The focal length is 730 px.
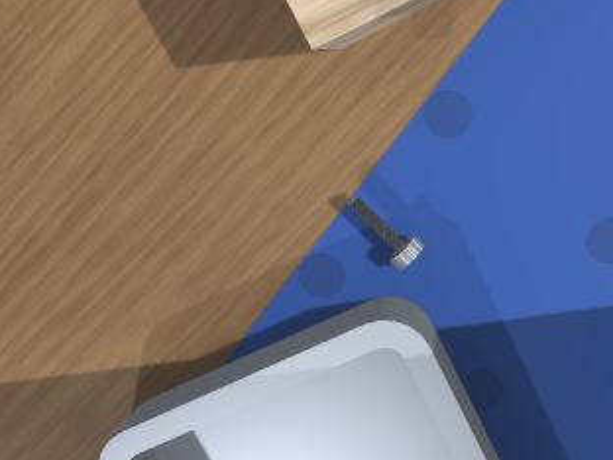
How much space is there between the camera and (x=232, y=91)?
0.205 metres

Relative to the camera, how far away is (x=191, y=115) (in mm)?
209

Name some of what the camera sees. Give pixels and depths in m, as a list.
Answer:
- bolt (388, 234): 0.200 m

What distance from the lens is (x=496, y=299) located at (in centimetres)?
20.5

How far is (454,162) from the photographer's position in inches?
7.79

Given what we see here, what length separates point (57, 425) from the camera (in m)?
0.239

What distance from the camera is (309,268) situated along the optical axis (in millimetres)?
213

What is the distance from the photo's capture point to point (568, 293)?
0.659 ft

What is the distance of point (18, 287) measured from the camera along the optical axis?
0.755 ft
